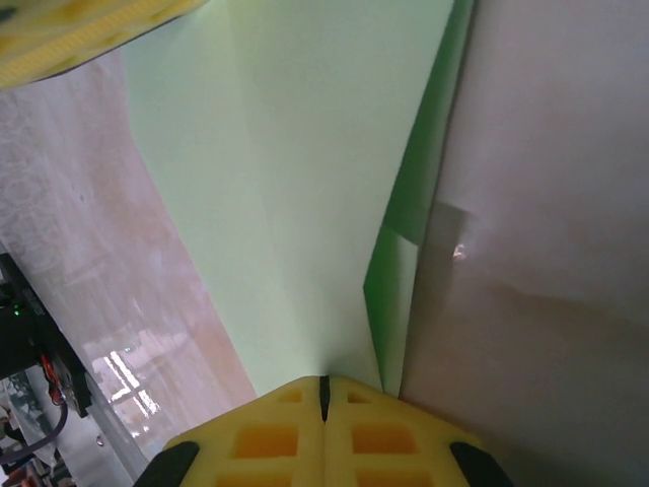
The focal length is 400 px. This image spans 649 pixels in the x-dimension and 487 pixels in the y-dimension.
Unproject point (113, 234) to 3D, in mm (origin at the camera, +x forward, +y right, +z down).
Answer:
(168, -90, -6)

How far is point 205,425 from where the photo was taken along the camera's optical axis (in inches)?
2.73

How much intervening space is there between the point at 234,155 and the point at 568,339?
74 mm

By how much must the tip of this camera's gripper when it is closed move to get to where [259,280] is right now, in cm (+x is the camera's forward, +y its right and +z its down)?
(0.8, -1.7, -2.7)

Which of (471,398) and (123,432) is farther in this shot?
(123,432)

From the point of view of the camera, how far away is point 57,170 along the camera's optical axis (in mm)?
196

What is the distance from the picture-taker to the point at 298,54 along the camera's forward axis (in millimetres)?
70

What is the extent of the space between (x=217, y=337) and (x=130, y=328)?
0.089 meters

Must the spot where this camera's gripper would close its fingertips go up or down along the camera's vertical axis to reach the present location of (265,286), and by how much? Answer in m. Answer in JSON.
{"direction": "up", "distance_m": 0.026}

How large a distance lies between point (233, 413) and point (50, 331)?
36.0 centimetres

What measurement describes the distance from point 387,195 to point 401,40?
2.3 centimetres

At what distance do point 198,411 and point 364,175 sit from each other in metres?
0.138

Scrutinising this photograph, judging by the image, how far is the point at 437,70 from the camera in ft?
0.180

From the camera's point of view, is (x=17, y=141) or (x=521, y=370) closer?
(x=521, y=370)

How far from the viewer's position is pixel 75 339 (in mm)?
301

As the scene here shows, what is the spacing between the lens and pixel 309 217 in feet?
0.267

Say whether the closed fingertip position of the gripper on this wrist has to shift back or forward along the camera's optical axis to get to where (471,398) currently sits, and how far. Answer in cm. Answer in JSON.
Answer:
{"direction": "back", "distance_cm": 2.5}

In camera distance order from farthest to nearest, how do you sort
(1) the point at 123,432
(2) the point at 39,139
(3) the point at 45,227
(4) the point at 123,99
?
(1) the point at 123,432
(3) the point at 45,227
(2) the point at 39,139
(4) the point at 123,99

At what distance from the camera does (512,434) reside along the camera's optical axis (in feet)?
0.212

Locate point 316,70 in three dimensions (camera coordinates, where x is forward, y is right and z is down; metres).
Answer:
(0.068, -0.001, -0.030)

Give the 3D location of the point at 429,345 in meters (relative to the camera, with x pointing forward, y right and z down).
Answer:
(0.071, 0.019, 0.017)

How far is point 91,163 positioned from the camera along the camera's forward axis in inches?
6.28

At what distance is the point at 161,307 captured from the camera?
155mm

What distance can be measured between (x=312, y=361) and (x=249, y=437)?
0.029m

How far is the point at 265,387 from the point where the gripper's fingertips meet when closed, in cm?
3.0

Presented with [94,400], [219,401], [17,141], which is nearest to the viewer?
[219,401]
